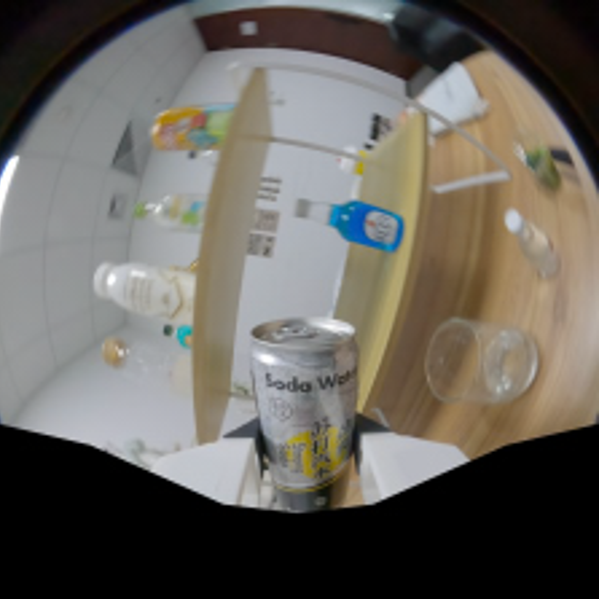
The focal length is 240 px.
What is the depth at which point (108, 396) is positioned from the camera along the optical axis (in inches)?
40.14

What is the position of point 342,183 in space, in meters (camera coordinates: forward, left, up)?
(1.859, -0.376, 1.013)

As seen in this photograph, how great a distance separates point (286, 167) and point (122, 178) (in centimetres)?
151.8

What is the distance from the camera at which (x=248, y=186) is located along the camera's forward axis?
0.803 ft

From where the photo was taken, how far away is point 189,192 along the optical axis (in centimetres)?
179.4

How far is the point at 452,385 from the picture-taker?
0.510ft

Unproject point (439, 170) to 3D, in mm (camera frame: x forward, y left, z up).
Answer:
(351, -278, 258)

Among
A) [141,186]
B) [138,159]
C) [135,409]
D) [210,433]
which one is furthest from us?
[141,186]

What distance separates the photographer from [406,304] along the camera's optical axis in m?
0.193

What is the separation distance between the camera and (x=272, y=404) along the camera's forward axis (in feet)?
0.297

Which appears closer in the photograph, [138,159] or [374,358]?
[374,358]

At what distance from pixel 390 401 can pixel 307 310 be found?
169.9 centimetres

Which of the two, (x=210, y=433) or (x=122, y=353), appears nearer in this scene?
(x=122, y=353)

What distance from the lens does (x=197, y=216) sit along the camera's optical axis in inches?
7.18

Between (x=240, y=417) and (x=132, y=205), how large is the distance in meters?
2.134

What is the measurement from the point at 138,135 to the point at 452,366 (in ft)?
8.389

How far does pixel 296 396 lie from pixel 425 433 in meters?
0.333

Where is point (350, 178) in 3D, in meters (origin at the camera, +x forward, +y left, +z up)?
(1.850, -0.451, 1.071)

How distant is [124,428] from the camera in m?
0.863

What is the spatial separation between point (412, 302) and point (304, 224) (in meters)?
1.646

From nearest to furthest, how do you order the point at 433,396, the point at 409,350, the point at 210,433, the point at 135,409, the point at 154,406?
the point at 210,433
the point at 433,396
the point at 409,350
the point at 135,409
the point at 154,406

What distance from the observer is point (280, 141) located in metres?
0.319

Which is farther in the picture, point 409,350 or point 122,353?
point 409,350
